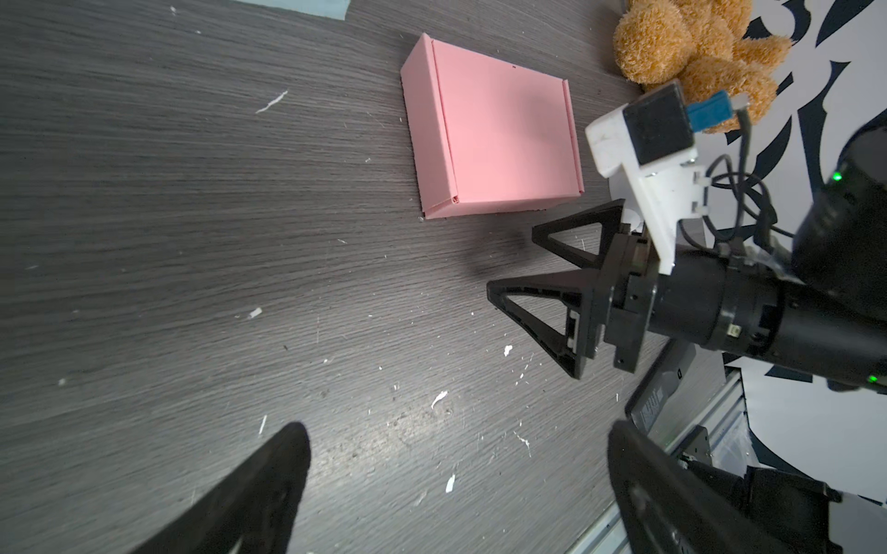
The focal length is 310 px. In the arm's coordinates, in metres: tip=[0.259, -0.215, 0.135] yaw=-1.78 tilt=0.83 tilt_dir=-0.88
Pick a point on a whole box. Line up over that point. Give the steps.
Whole box: at (499, 139)
Going straight down, the gripper lands at: (341, 377)
Offset right in the image ≈ 0.093 m
Offset up in the image ≈ 0.157 m
Image right, in the arm's axes = (cos(yaw), sin(yaw)) = (cos(-1.78), sin(-1.78)) = (-0.208, -0.978)
Image up, in the arm's axes = (-sin(yaw), cos(yaw)) = (0.978, -0.208)
Move = offset right × image right + offset up × image up = 0.093 × (-0.208, -0.978) + 0.157 × (0.978, -0.208) = (0.134, -0.124) m
Target = tip + move = (0.259, -0.215) + (0.134, -0.124) = (0.393, -0.339) m
Distance to move = √(0.134² + (-0.124)²) = 0.183 m
Lined up already (within 0.02 m)? 0.183 ≥ 0.02, so no
